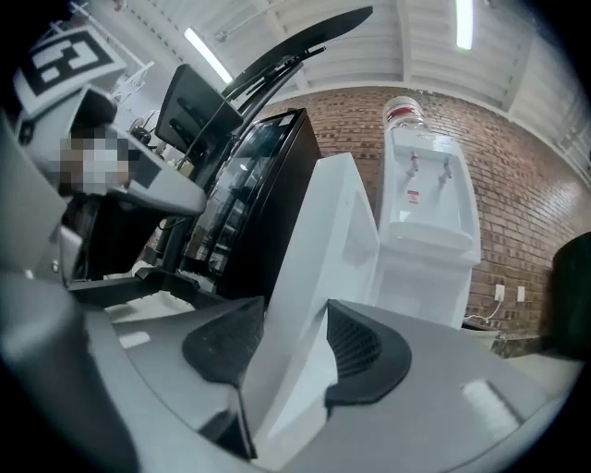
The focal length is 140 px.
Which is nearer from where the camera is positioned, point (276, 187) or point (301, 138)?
point (276, 187)

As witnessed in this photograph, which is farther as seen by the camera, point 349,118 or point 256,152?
point 349,118

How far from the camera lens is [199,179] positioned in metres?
0.365

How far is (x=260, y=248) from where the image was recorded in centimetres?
52.7

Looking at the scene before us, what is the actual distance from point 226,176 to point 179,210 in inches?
25.46

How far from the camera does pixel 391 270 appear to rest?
0.898 feet

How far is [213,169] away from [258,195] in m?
0.169

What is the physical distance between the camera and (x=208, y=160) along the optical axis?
1.260ft

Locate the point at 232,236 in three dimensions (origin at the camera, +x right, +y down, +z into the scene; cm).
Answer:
(-21.8, 1.5, 45.2)

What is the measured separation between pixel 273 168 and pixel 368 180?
1.968 feet

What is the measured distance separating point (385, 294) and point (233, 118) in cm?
59.7

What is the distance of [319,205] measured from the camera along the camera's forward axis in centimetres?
11.3

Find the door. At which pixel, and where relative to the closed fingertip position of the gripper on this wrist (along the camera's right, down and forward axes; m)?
(324, 241), offset (0.028, -0.046, -0.003)

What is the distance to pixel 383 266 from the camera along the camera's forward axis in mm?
283

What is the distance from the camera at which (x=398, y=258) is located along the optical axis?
27.4 centimetres

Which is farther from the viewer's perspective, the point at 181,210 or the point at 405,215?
the point at 405,215

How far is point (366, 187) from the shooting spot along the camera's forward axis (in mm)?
767

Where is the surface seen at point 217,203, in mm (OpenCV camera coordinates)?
(-365, -134, 592)
